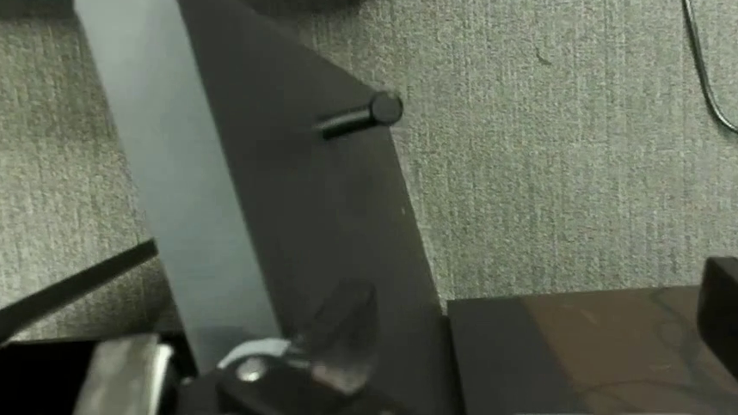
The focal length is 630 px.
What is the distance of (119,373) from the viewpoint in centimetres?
10.7

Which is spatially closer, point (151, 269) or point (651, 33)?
point (651, 33)

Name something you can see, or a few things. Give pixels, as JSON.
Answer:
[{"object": "door", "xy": [302, 190]}, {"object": "bar handle", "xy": [353, 118]}, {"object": "cable", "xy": [697, 61]}]

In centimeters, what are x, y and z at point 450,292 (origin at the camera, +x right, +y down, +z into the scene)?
(12.8, 13.4, 98.0)

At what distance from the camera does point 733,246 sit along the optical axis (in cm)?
94.3

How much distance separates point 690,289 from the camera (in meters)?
0.833

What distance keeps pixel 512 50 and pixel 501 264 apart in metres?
0.325

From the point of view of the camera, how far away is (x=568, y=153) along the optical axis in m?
0.939

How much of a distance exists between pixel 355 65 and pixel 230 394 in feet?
2.843

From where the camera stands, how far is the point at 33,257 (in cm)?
101.6

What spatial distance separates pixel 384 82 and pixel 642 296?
475 millimetres

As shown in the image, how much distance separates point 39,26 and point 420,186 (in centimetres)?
60.3

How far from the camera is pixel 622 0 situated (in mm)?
900

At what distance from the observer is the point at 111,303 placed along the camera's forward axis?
101.3cm

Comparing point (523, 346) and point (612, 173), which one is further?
point (612, 173)

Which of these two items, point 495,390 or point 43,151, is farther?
point 43,151

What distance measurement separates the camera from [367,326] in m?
0.143

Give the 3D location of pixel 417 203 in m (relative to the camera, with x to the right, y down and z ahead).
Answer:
(0.075, -0.007, 0.963)
